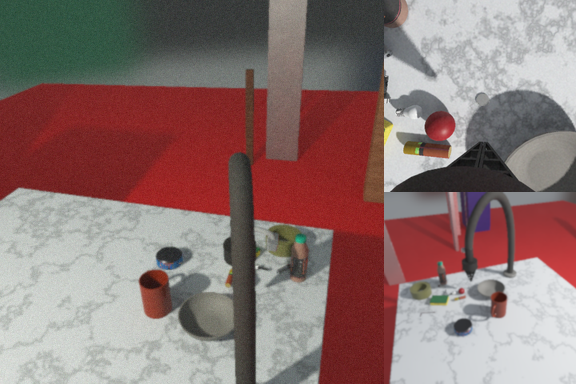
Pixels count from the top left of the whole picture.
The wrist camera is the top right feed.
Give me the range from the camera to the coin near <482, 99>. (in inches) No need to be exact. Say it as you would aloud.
Nine inches.

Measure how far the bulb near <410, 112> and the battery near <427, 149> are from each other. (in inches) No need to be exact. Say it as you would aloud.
Two inches.

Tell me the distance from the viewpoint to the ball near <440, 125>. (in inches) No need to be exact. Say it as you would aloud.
Eight inches.

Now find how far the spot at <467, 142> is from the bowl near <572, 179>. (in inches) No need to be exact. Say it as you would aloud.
Seven inches.

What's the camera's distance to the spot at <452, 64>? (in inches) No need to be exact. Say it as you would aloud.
Eight inches.

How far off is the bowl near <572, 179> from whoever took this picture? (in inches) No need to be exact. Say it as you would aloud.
Nine inches.

